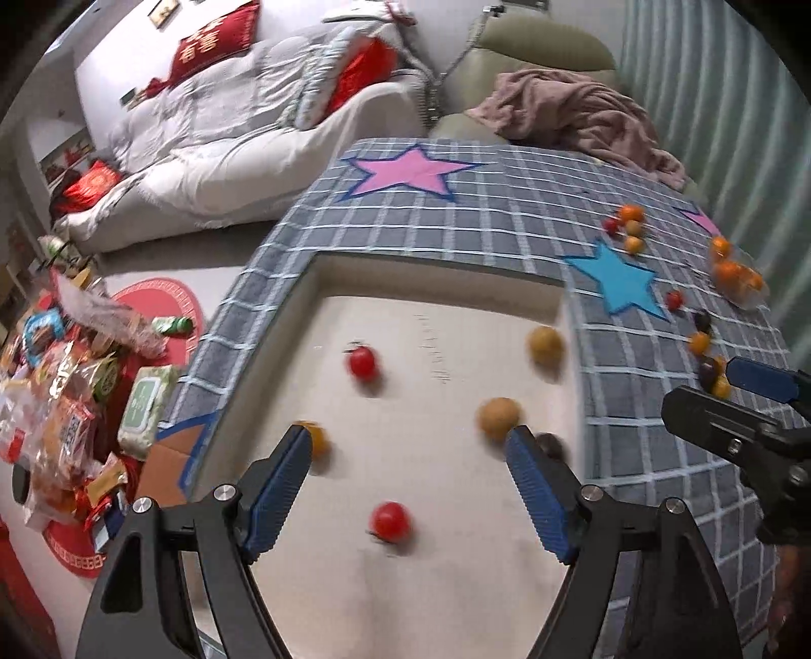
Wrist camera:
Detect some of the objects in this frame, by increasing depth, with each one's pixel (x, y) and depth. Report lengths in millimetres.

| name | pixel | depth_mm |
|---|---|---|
| red cherry tomato | [390, 522] | 139 |
| white shallow tray | [416, 538] | 147 |
| brown round fruit | [496, 417] | 166 |
| brown round fruit | [546, 345] | 196 |
| red cherry tomato | [362, 361] | 196 |
| red cherry tomato | [674, 299] | 232 |
| blue paper star | [623, 285] | 261 |
| small orange fruit | [633, 245] | 283 |
| red cherry tomato | [611, 225] | 305 |
| small orange fruit | [626, 213] | 310 |
| pink paper star | [413, 169] | 419 |
| brown blanket | [544, 107] | 641 |

